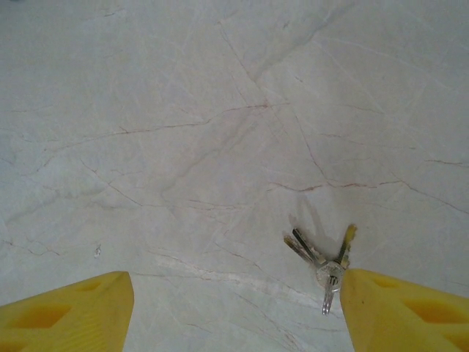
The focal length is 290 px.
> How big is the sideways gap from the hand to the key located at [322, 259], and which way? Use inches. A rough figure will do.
Right by 2 inches
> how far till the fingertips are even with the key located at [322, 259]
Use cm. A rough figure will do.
6 centimeters
